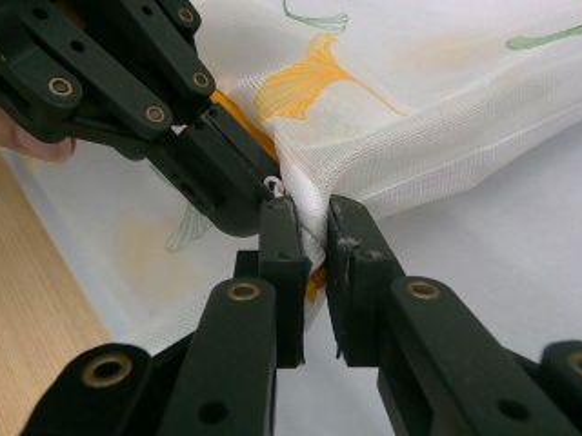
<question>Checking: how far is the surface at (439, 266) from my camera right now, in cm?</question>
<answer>~15.2 cm</answer>
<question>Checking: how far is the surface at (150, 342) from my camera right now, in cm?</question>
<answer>~16.4 cm</answer>
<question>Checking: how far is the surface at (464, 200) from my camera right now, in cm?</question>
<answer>~16.1 cm</answer>
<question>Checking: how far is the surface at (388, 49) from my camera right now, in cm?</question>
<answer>~19.9 cm</answer>
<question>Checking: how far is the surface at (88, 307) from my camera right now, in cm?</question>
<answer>~19.4 cm</answer>
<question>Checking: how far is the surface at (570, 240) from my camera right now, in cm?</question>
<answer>~14.7 cm</answer>
